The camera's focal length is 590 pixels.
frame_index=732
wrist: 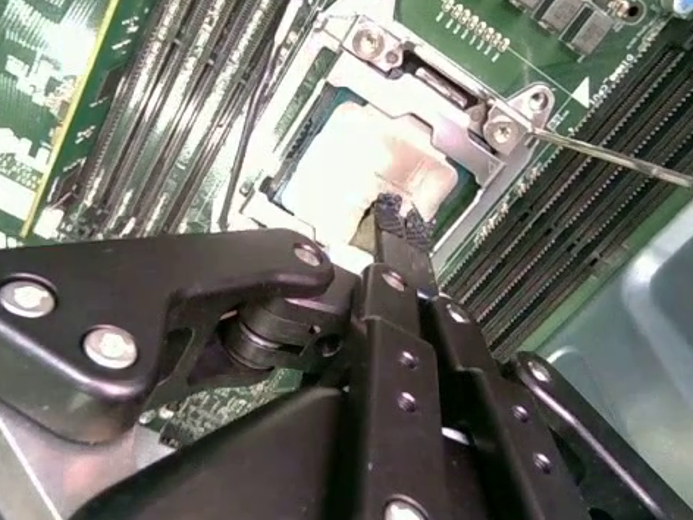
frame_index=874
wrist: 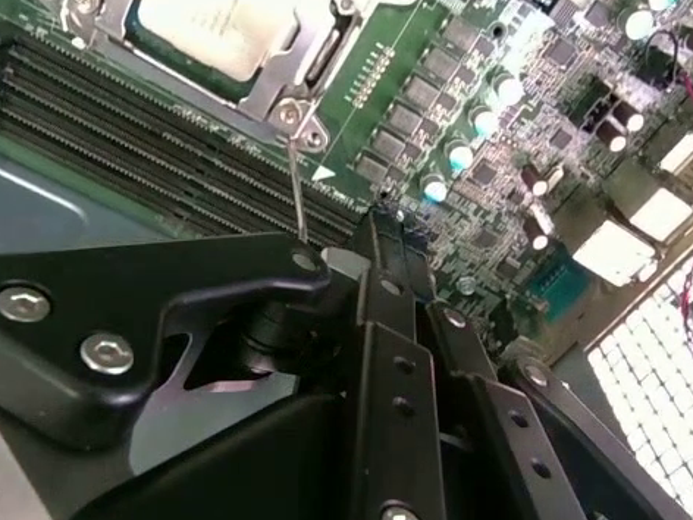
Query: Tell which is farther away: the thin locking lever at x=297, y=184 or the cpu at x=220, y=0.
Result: the thin locking lever
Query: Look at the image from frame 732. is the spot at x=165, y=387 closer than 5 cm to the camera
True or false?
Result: false
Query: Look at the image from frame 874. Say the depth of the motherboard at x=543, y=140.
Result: about 20.3 cm
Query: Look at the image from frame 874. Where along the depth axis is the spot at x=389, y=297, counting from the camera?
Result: about 11.4 cm
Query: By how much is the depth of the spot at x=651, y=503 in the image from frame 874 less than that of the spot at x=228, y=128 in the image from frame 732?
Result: 8.4 cm
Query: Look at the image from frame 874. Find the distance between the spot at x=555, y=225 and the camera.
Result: about 21.5 cm
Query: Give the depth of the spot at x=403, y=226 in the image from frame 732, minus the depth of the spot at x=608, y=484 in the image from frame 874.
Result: 5.8 cm
